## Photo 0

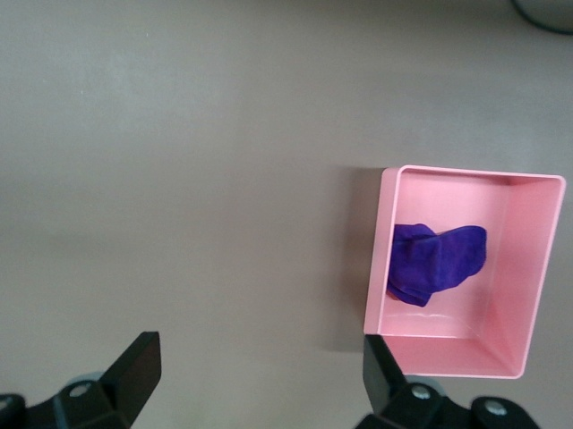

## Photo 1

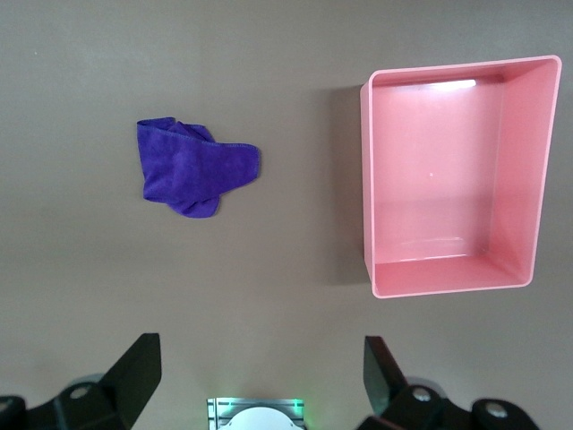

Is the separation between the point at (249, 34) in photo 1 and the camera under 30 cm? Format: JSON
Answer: {"estimate": false}
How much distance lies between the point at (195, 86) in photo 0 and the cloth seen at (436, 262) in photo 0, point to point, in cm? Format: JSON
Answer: {"estimate_cm": 46.8}
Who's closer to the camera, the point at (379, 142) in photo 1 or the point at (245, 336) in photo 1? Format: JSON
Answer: {"estimate": "point at (379, 142) in photo 1"}
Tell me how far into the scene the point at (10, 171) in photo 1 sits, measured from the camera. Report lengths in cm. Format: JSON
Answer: {"estimate_cm": 56.3}
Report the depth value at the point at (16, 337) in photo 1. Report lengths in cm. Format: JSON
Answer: {"estimate_cm": 65.3}
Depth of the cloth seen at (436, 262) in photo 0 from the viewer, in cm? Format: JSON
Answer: {"estimate_cm": 54.6}
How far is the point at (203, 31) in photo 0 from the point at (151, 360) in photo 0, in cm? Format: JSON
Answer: {"estimate_cm": 51.5}
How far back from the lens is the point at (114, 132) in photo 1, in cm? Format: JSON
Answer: {"estimate_cm": 54.8}
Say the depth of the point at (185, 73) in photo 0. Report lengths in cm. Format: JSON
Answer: {"estimate_cm": 53.1}
